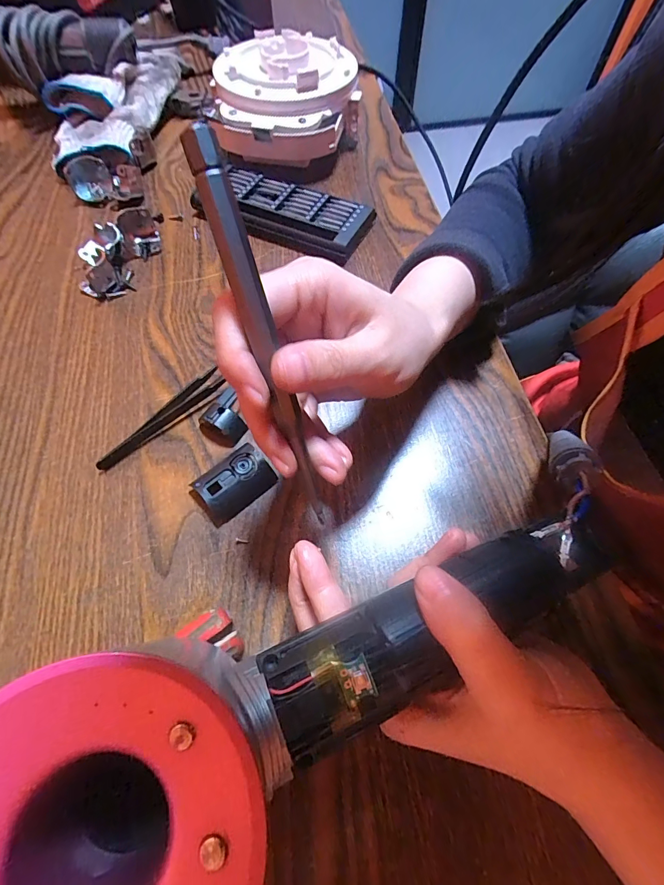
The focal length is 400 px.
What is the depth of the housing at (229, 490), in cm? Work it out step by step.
Endpoints: (202, 509), (266, 459)
Physical span ≈ 4.9 cm
Span in the image = √((266 − 202)² + (509 − 459)²) = 81 px
Depth = focal length × physical span ÷ span in the image = 400 × 4.9 ÷ 81 = 24.2 cm
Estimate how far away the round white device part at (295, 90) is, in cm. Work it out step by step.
Endpoints: (214, 98), (361, 98)
Physical span ≈ 14.6 cm
Span in the image = 361 − 214 = 147 px
Depth = focal length × physical span ÷ span in the image = 400 × 14.6 ÷ 147 = 39.7 cm
